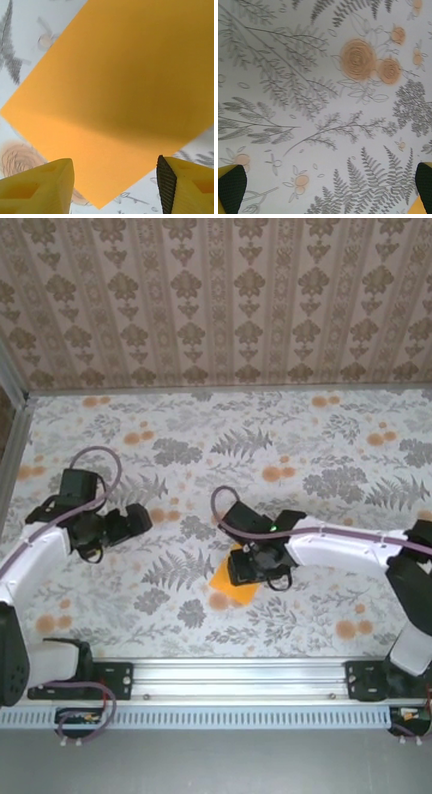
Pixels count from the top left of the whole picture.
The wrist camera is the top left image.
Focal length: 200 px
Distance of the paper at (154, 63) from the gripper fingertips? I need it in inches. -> approx. 2.2 in
